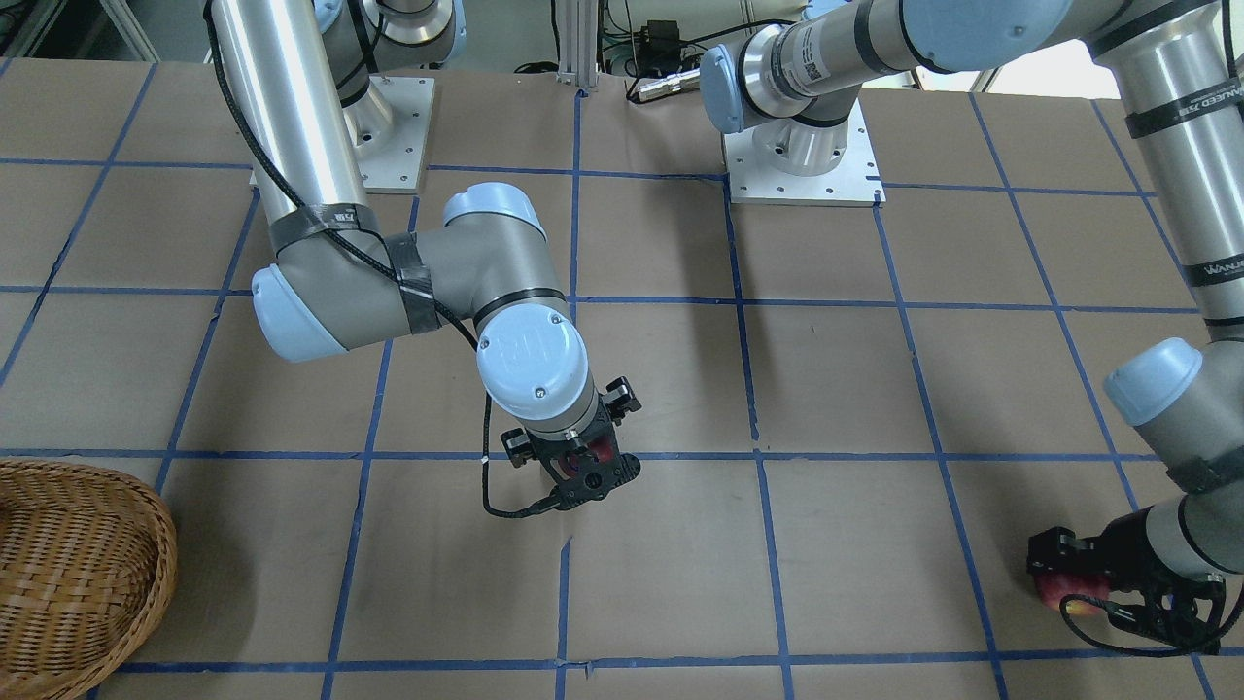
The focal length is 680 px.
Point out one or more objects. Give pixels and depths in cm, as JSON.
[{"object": "black power adapter", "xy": [659, 46], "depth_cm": 223.4}]
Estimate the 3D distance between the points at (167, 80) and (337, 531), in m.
0.877
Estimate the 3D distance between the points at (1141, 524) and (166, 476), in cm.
104.6
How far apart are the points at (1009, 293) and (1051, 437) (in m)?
0.230
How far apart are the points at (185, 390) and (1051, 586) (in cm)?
106.3
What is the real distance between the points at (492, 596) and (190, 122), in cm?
92.1
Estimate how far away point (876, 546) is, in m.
0.815
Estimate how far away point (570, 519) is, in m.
0.810
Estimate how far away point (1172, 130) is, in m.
0.589
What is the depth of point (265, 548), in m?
0.777
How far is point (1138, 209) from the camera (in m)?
1.103
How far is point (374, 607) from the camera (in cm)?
75.1
